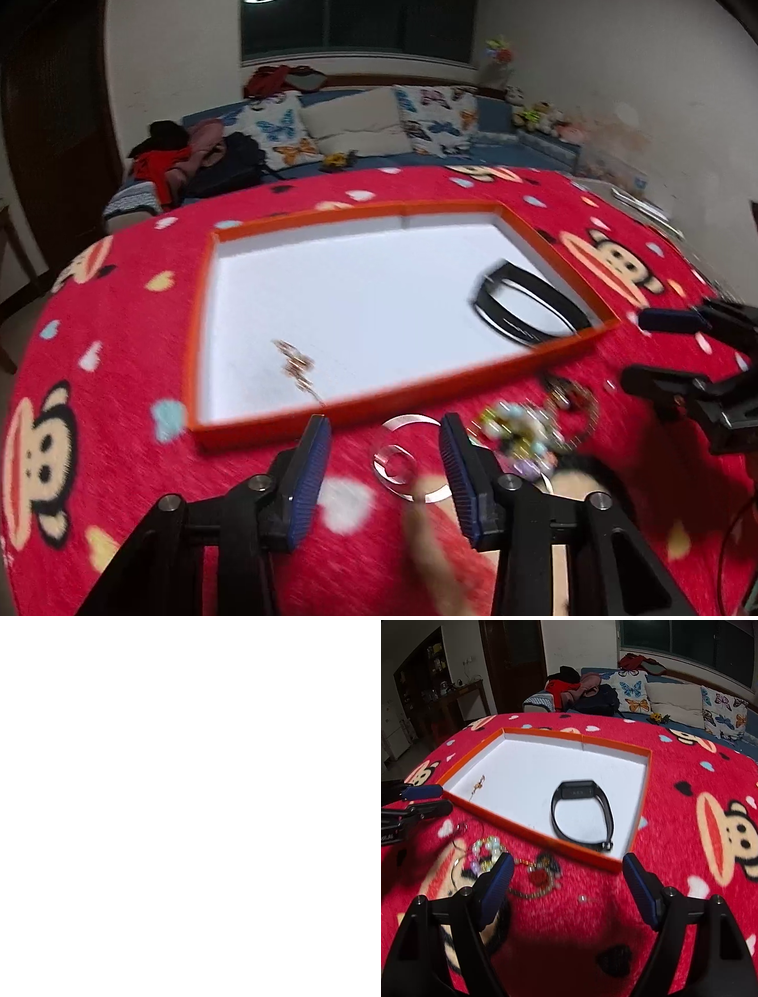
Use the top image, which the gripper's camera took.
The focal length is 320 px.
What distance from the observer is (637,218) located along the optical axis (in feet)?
1.599

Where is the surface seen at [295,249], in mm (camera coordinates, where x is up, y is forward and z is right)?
(55, 280, -77)

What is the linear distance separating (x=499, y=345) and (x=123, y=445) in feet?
0.871

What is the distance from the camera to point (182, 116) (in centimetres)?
129.8

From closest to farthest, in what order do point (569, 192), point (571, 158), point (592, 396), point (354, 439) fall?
point (354, 439) < point (592, 396) < point (569, 192) < point (571, 158)

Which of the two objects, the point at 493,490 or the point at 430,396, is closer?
the point at 493,490

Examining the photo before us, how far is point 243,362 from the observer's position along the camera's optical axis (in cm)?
18.9

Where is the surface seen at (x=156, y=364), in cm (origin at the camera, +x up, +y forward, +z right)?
(-3.7, 18.5, -16.1)

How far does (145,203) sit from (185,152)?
0.363 metres

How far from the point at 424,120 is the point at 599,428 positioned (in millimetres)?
1902

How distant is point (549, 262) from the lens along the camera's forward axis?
26.7 cm

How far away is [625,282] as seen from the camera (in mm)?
296

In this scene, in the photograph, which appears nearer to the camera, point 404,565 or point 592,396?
point 404,565

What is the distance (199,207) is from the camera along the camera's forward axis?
37.1 cm

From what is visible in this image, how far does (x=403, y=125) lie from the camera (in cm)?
164.0

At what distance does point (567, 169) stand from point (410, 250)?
2023mm

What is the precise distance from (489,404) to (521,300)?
11.0 centimetres

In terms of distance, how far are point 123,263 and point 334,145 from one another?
57.65 inches

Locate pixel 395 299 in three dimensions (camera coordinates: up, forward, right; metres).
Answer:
(0.006, 0.236, 0.012)

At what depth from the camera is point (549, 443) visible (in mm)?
147

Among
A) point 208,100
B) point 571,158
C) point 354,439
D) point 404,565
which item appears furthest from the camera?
point 571,158

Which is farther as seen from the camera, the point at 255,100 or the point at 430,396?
the point at 255,100

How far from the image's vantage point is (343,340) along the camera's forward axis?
0.677 feet
